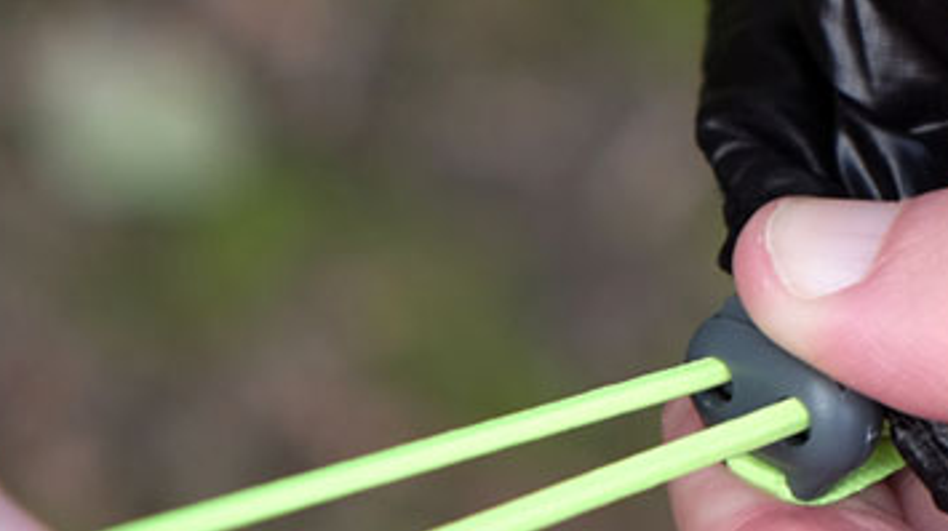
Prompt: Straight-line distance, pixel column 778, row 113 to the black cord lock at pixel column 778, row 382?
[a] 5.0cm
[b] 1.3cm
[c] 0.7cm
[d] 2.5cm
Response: d

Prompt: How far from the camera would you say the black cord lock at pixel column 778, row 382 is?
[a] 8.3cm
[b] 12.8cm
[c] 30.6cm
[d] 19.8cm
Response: c

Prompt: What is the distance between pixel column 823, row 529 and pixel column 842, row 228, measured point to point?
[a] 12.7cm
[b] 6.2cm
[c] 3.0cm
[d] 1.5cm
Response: c

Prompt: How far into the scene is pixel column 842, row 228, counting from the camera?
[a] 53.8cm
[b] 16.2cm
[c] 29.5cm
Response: c

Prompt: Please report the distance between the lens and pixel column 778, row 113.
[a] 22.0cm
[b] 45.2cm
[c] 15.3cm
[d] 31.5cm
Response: d

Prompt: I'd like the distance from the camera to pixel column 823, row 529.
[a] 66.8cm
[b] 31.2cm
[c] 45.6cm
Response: b

